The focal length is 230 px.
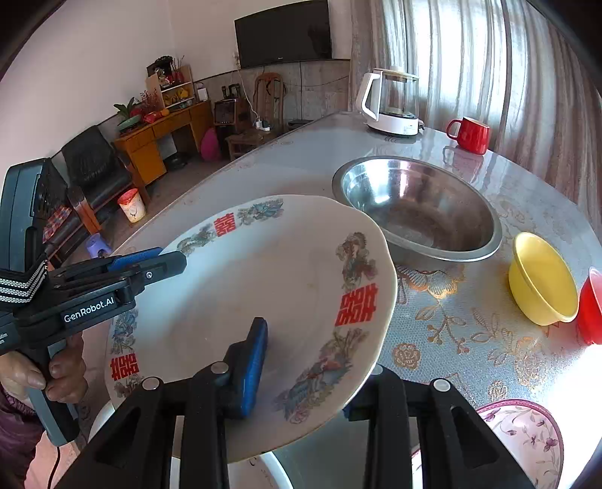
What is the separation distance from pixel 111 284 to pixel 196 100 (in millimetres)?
3086

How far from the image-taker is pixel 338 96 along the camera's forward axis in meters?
1.501

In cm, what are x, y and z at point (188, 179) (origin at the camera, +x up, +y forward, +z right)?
(86.4, 209.9, -111.2)

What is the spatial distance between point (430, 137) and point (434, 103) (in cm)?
115.3

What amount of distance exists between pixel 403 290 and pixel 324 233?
3.63 inches

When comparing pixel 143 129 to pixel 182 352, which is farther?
pixel 143 129

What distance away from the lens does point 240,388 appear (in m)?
0.070

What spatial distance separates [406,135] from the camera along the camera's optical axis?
17.15 inches

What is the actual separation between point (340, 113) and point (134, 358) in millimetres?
786

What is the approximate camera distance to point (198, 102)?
83.09 inches

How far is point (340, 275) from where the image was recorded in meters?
0.120

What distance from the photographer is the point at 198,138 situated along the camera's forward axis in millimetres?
2292

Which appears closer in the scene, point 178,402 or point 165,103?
point 178,402

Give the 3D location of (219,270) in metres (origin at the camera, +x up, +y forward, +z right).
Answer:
(-0.006, 0.178, -0.061)

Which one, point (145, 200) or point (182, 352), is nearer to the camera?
point (182, 352)

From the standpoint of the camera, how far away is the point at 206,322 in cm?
15.3

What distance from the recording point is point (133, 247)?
0.809ft

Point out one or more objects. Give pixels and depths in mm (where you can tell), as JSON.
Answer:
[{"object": "floral dish", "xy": [527, 432]}, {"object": "steel bowl", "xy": [418, 210], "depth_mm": 230}, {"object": "red bowl", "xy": [591, 308]}, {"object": "yellow bowl", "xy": [542, 278]}, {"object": "large white plate", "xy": [263, 285], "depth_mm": 157}, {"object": "red mug", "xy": [470, 135], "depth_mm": 390}]
